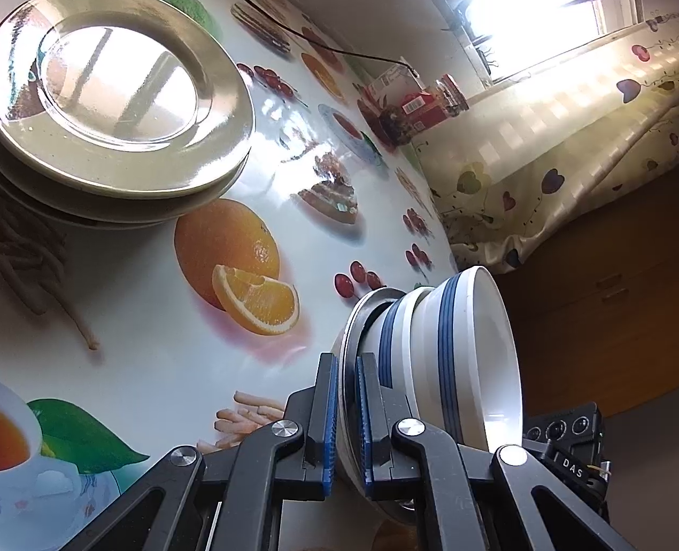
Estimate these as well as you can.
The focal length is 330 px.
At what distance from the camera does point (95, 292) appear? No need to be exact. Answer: Depth: 0.10m.
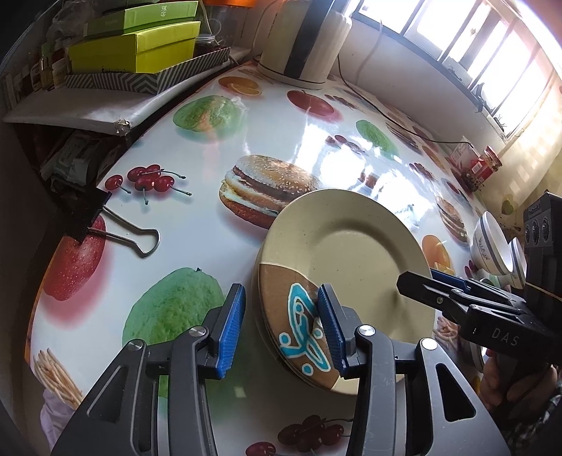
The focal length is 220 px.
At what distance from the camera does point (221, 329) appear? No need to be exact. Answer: Depth: 0.08m.
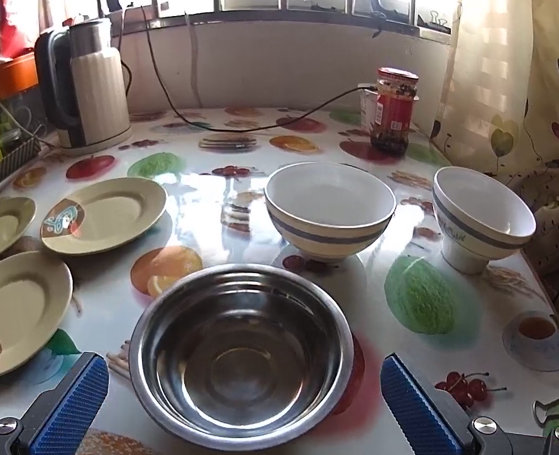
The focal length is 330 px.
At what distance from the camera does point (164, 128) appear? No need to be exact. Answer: Depth: 0.59m.
